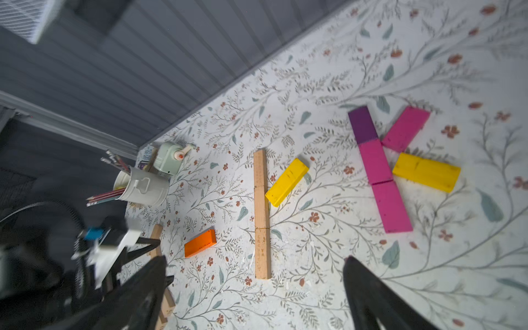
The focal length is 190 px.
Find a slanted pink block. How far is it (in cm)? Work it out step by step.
Location: (371, 149)
Edges: (369, 141), (381, 182)
Span in pixels = √((381 - 369)² + (182 - 141)²) = 43 px
Real span ≈ 6.0 cm
Distance = focal length × real span / span in pixels = 190 × 6.0 / 43 = 26.5 cm
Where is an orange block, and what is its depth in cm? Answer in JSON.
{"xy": [206, 239], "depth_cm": 41.0}
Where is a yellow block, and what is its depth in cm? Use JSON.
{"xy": [437, 174], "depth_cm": 22.7}
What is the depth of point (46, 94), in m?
0.585
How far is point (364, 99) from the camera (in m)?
0.321
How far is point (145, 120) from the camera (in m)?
0.706
